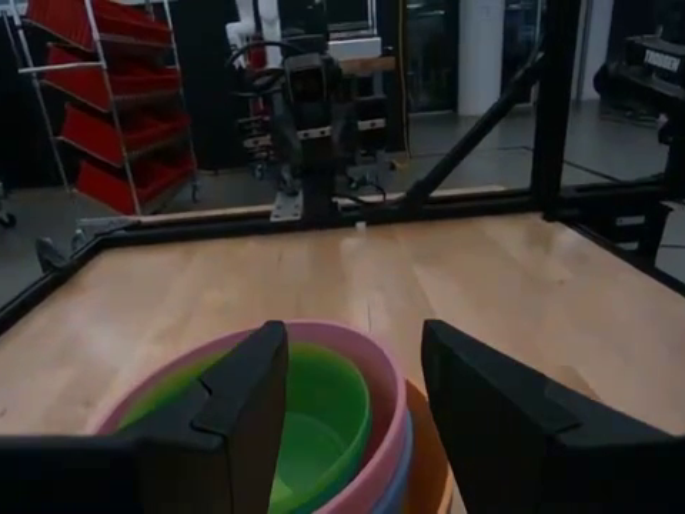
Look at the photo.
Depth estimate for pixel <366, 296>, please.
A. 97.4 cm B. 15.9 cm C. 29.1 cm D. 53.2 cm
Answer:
D
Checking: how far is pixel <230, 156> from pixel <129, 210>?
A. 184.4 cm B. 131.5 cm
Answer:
B
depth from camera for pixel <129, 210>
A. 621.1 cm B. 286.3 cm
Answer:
B
